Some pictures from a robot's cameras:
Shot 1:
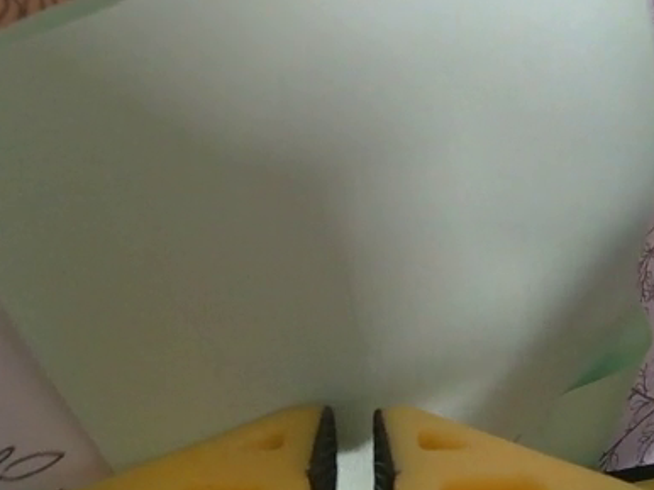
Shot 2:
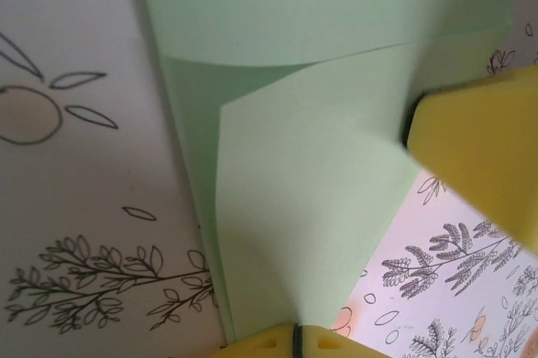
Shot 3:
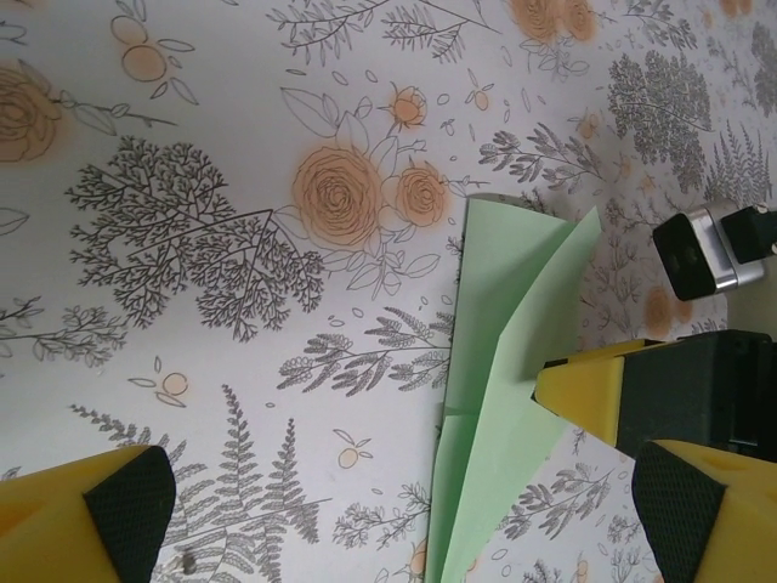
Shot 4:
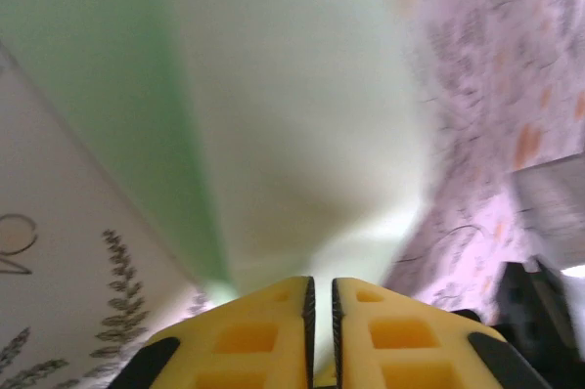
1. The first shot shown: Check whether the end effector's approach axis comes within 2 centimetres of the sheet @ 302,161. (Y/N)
N.
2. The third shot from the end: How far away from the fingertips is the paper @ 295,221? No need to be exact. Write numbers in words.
Four centimetres.
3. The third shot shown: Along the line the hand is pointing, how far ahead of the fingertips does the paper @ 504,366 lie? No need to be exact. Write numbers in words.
Twelve centimetres.
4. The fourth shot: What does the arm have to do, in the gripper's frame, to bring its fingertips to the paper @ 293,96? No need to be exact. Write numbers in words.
Left by one centimetre, up by four centimetres, forward by three centimetres.
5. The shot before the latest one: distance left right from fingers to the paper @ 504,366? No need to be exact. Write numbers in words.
Right by five centimetres.
